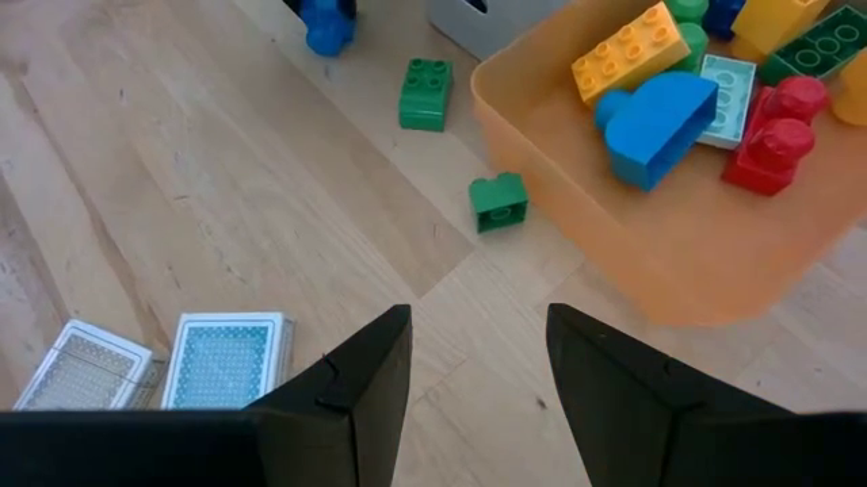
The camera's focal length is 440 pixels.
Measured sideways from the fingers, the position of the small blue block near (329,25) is 9.1 cm to the left.
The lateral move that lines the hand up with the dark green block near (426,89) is 1.8 cm to the left.
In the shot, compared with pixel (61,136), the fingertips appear lower.
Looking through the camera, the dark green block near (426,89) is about 30.4 cm away.
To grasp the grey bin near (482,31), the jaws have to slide right.
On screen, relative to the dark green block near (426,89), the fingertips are lower.
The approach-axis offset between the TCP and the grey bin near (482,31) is 23.3 cm.
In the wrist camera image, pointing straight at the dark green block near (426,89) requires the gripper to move up.
